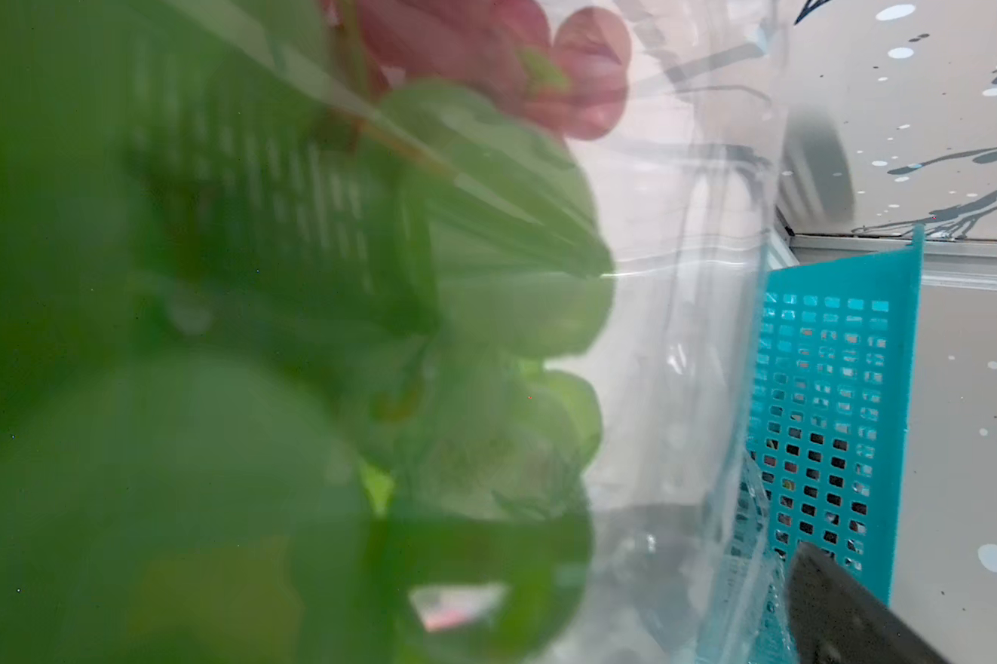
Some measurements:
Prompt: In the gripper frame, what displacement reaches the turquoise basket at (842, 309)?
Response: right: 204 mm, down: 81 mm, forward: 230 mm

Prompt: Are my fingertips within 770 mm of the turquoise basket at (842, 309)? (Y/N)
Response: Y

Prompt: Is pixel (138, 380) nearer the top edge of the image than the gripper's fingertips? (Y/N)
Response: Y

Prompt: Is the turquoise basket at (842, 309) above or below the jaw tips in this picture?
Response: above

